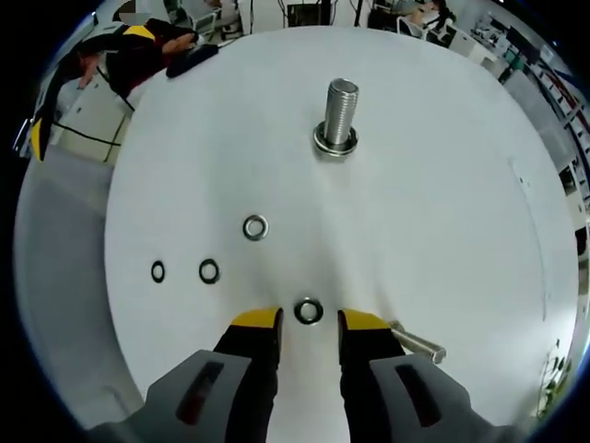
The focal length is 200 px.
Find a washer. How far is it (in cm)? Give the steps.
Pixel: (308, 312)
Endpoints: (293, 311), (323, 311)
Size in the image = 323 − 293 = 30 px
Actual size ≈ 2.0 cm
Depth = focal length × actual size ÷ size in the image = 200 × 2.0 ÷ 30 = 13.3 cm
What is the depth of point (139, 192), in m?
0.153
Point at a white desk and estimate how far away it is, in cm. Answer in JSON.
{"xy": [442, 185], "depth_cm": 14.9}
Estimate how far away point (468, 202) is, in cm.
14.4
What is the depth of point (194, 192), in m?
0.150
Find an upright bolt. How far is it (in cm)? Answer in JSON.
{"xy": [337, 111], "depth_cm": 10.8}
